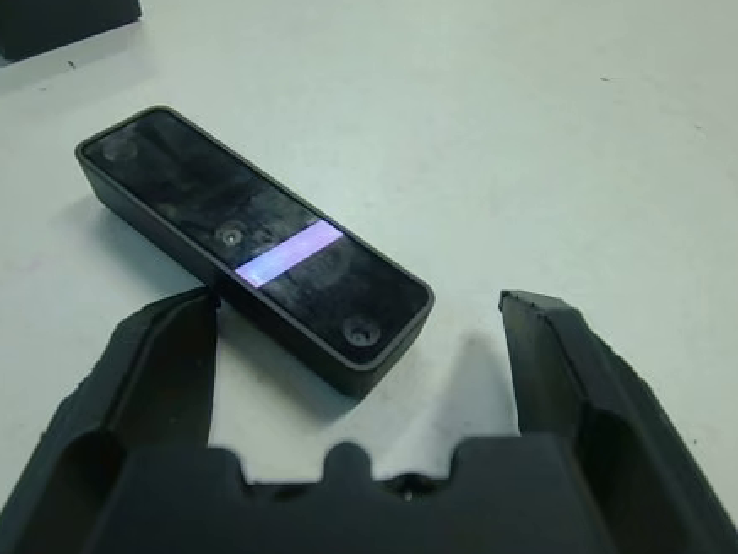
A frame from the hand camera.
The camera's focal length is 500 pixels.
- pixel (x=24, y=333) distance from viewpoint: 10.6 cm
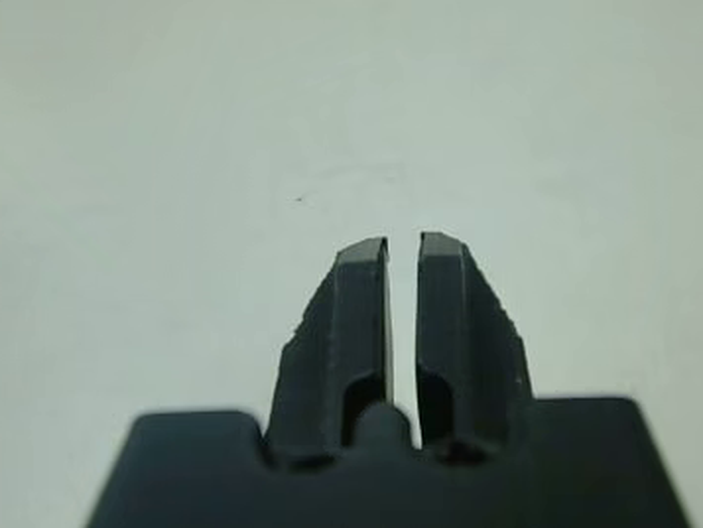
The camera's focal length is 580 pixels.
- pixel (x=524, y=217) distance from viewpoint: 19.9 cm
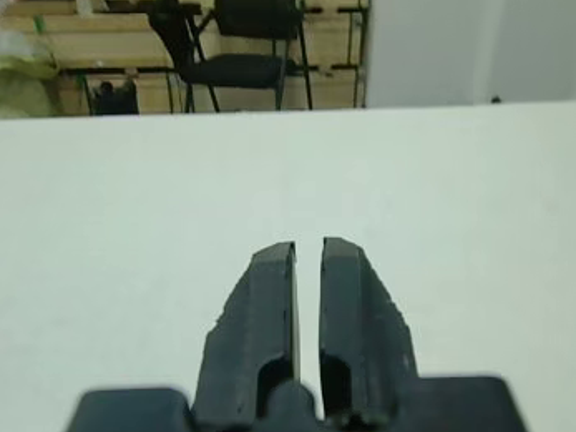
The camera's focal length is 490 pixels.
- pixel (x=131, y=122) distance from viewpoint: 55.4 cm
